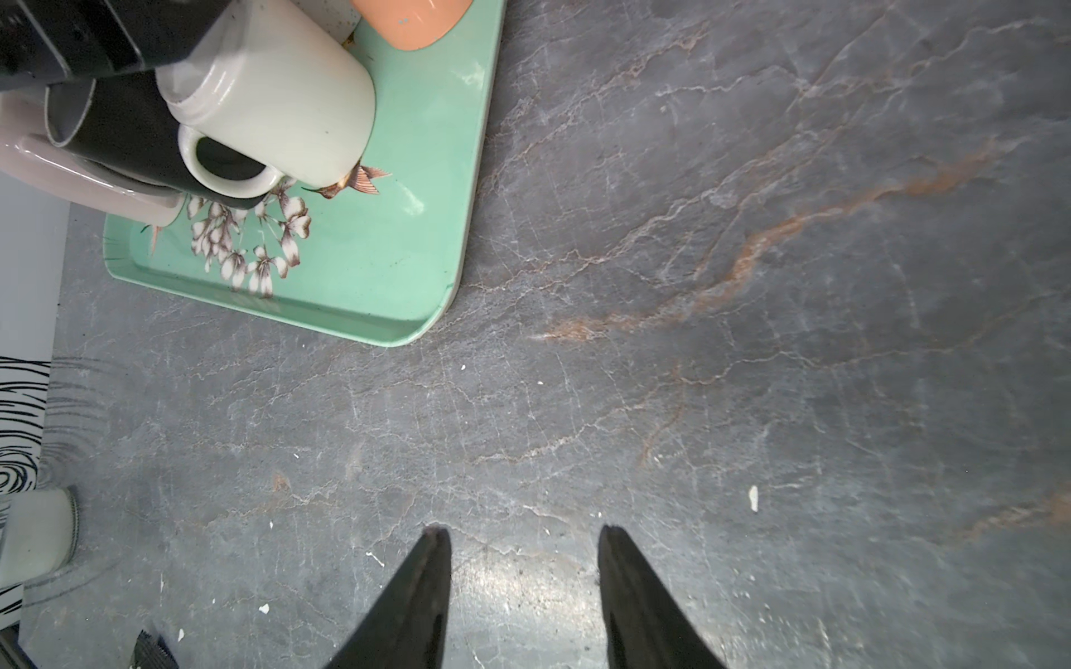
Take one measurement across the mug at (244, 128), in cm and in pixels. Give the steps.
Physical size ~ 12.1 cm
Endpoints: (193, 174), (339, 44)
Size in the image = sqrt((339 - 193)**2 + (174 - 44)**2) = 195 px
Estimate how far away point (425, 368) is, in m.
0.218
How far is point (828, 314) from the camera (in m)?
0.139
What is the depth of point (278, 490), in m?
0.267
